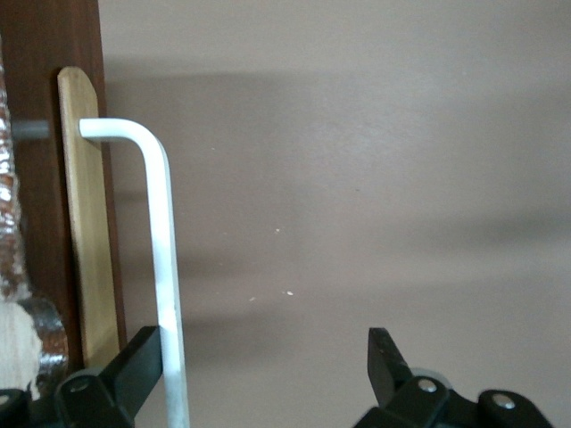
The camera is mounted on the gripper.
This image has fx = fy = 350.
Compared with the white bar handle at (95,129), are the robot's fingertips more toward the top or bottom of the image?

bottom

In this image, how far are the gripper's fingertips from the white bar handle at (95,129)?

12.3 centimeters

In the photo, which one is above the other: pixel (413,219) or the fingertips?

pixel (413,219)

